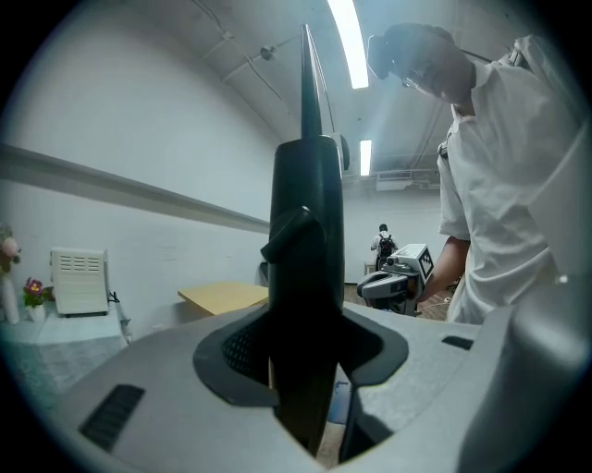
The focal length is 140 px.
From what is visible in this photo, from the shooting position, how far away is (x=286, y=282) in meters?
0.081

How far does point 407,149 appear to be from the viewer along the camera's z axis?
251.7cm

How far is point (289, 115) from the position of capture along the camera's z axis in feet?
5.788

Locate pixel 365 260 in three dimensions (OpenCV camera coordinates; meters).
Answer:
(2.093, 0.763, 4.037)

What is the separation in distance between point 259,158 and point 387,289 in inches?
87.48

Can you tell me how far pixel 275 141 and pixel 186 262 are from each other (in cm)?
233.7

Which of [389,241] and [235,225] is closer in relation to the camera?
[235,225]

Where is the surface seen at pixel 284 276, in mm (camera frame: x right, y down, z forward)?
(-8, 24, 81)

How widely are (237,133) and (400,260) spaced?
2.074 metres

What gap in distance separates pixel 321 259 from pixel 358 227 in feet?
14.965

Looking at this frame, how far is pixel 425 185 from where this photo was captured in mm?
3167

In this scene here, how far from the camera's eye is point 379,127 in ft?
7.034

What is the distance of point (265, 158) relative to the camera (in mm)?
2020

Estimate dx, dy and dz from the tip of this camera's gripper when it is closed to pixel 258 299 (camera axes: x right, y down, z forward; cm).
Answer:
(-30.5, 42.6, 87.0)

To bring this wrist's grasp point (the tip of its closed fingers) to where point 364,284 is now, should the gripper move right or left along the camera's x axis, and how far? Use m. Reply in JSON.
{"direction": "right", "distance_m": 0.125}

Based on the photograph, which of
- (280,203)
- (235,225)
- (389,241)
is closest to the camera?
(280,203)

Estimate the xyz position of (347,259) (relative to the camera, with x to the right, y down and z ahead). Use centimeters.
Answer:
(155.3, 72.0, 423.6)

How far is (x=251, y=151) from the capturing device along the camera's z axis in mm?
1732

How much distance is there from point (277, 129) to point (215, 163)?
153.4 cm

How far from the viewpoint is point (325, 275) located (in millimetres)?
78

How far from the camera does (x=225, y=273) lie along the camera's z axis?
1.459 meters

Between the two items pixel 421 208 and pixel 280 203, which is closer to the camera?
pixel 280 203

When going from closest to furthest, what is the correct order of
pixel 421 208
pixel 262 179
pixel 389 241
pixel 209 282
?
pixel 209 282, pixel 262 179, pixel 389 241, pixel 421 208

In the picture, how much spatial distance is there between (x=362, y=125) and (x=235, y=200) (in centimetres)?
273.5

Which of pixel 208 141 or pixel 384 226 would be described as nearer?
pixel 208 141

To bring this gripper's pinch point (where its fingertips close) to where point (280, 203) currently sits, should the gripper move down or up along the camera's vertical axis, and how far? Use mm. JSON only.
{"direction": "up", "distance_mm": 75}

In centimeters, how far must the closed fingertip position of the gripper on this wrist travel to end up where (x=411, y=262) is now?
25.8
